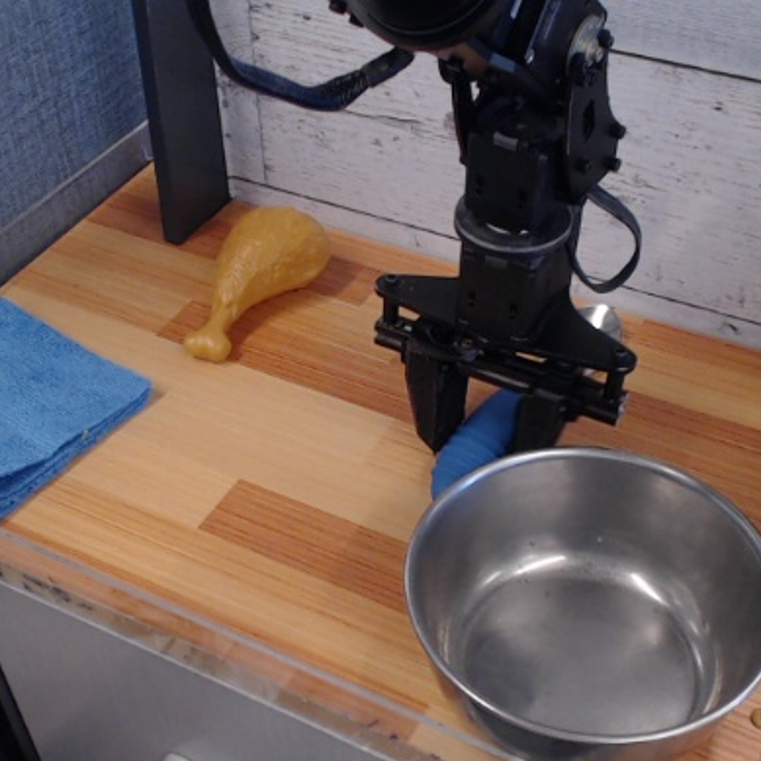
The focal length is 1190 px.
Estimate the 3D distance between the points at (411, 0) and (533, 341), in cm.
16.6
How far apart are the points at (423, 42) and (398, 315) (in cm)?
17.7
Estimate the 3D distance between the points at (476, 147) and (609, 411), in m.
0.112
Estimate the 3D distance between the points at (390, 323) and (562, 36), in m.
0.154
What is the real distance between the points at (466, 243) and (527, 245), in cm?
2.1
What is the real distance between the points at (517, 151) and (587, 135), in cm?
2.4
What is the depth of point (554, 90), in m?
0.346
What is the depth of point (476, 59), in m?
0.319
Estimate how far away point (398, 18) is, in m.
0.287
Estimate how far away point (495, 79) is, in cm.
34.1
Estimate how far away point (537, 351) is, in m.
0.427
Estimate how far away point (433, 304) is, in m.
0.444
